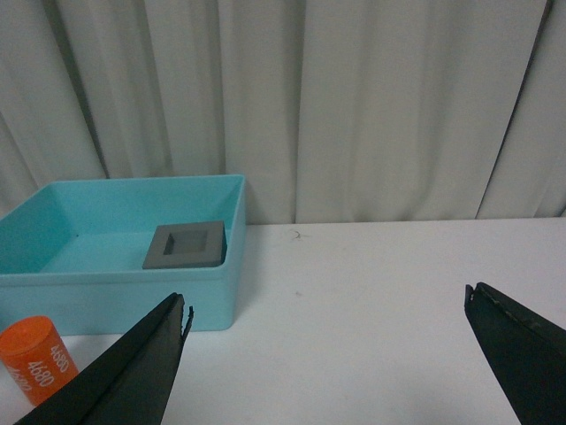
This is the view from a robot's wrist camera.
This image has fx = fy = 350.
[INFO] the spot at pixel (x=94, y=50) vs the spot at pixel (x=515, y=242) closest: the spot at pixel (x=94, y=50)
[INFO] distance from camera to the spot at pixel (x=386, y=327): 42.4 centimetres
[INFO] lens-to-spot at pixel (x=205, y=406) distance: 34.4 centimetres
[INFO] the spot at pixel (x=27, y=324) z distance from camera: 32.9 centimetres
[INFO] 3D dist the spot at pixel (x=386, y=327) to the spot at pixel (x=94, y=50): 52.6 centimetres
[INFO] the spot at pixel (x=314, y=281) depth estimate: 49.7 centimetres
[INFO] line length the spot at pixel (x=12, y=162) to the spot at pixel (x=27, y=324): 36.0 centimetres
[INFO] depth of the spot at pixel (x=12, y=162): 56.3 centimetres
